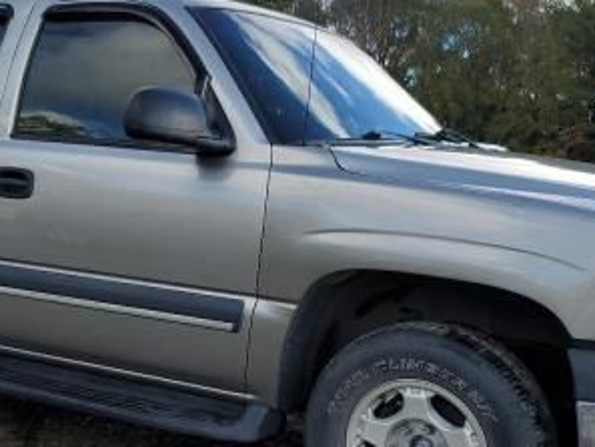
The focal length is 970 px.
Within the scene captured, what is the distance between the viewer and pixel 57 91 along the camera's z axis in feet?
12.7

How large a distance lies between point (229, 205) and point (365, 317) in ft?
2.18

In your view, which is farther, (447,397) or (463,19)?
(463,19)

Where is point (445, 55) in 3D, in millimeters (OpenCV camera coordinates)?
(7494, -8543, 51430)

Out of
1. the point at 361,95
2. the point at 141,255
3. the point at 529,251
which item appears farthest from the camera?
the point at 361,95

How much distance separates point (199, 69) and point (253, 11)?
559mm

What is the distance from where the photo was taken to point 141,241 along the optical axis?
352cm

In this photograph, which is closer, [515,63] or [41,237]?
[41,237]

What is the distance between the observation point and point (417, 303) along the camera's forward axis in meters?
3.45

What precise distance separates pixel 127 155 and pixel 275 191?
63cm

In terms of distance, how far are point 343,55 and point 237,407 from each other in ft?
5.83

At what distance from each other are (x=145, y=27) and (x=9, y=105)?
25.8 inches

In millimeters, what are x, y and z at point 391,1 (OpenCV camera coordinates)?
(4333, -10385, 47156)

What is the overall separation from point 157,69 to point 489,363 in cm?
166

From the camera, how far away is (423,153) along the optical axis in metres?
3.58

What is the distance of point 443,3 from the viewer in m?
52.9

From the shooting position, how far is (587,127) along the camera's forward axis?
53.5 metres

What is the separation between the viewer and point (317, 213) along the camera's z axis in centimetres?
327

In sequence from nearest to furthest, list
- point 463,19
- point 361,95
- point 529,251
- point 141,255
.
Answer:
point 529,251 → point 141,255 → point 361,95 → point 463,19

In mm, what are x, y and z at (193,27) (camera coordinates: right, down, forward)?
(-394, -733, 3678)

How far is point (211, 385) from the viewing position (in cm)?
349

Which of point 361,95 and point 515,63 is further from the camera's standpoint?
point 515,63

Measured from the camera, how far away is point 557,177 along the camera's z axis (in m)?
3.34
